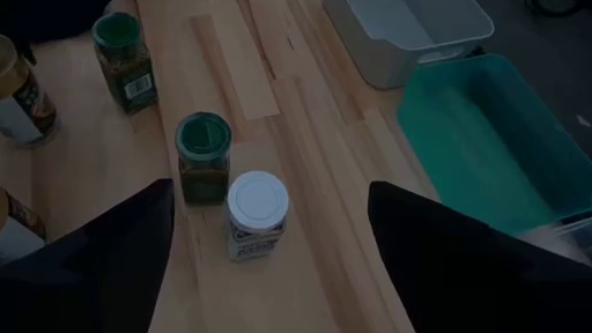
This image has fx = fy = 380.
If you covered the half of the photo that does show the green-topped jar at (x=205, y=132), which half would stay visible, right or left?
Right.
Working up from the photo's lower edge, would the white-topped spice jar at (x=258, y=193) be met later than the green-topped jar at (x=205, y=132)?
No.
Which way should the green-topped jar at (x=205, y=132) slide to get farther from the centre of the photo, left or right?
Left.
